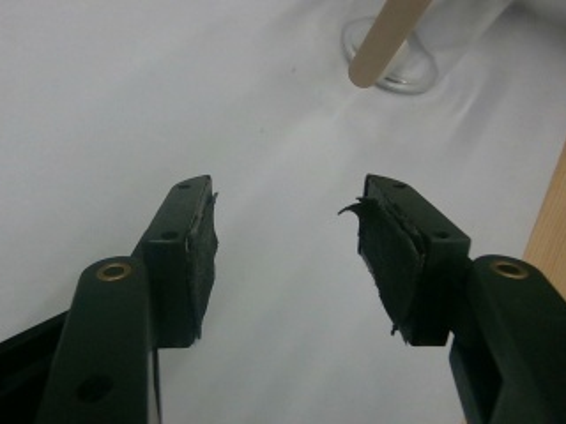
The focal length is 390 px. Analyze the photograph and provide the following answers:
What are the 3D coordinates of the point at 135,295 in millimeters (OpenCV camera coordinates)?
(-26, 15, 66)

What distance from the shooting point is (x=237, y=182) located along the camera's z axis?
0.657 ft

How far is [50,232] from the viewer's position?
164 mm

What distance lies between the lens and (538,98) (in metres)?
0.305

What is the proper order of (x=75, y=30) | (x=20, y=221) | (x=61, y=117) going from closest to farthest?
(x=20, y=221) < (x=61, y=117) < (x=75, y=30)

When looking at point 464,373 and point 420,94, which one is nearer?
point 464,373

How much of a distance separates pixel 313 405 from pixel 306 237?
0.254 feet

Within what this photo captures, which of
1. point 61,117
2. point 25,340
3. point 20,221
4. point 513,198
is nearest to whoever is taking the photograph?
point 25,340

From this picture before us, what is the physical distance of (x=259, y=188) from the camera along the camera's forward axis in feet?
0.663

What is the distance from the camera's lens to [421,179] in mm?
236

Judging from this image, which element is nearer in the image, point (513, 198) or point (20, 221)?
point (20, 221)

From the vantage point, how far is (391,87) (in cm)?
26.3

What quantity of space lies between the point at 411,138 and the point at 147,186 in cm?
16.4

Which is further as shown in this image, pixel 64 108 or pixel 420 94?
pixel 420 94

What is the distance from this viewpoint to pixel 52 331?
0.221ft

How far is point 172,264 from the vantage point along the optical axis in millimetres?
77

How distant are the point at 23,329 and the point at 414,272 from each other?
149 mm

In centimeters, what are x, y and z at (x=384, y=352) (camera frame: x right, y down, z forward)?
(4.7, 6.6, 18.3)

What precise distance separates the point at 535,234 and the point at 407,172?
93mm

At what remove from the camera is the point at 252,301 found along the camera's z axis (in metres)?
0.176

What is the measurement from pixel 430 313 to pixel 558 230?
230mm

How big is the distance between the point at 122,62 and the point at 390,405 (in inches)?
8.80

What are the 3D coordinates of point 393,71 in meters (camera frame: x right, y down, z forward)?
(0.076, -0.098, 0.271)
